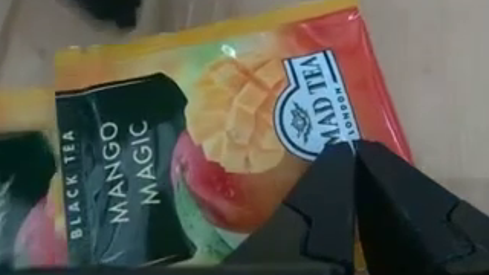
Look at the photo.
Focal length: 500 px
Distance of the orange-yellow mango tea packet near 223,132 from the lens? Roughly 0.105 meters.
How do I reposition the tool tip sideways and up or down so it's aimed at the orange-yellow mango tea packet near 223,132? Left 0.027 meters and up 0.007 meters.
